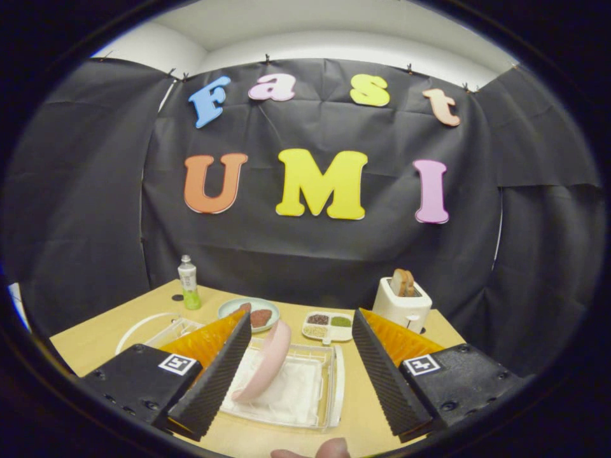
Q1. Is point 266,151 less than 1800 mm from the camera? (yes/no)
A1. Yes.

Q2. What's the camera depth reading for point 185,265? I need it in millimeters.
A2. Roughly 539 mm.

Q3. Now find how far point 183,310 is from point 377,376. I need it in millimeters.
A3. Roughly 708 mm.

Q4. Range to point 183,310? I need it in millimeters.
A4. Roughly 560 mm.

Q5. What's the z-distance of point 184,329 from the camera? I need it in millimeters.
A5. Roughly 426 mm.

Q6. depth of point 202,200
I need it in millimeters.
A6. Roughly 785 mm.

